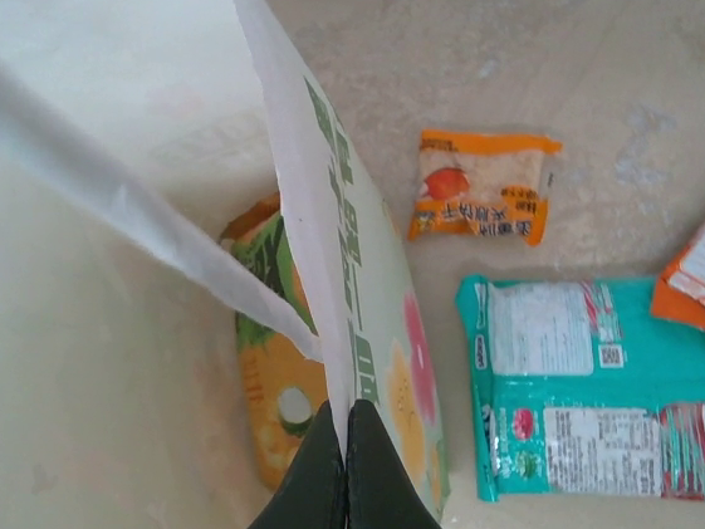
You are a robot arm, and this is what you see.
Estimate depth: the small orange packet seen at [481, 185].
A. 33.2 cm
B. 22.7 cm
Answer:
A. 33.2 cm
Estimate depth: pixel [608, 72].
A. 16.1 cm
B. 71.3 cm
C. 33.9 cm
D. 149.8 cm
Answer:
C. 33.9 cm
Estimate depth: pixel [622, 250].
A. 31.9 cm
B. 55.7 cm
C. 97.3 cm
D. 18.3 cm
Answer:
A. 31.9 cm
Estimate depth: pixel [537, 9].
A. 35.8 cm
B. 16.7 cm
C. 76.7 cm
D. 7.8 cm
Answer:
A. 35.8 cm
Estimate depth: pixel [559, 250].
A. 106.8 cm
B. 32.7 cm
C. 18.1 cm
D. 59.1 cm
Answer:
B. 32.7 cm
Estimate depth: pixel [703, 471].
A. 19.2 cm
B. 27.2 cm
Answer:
B. 27.2 cm
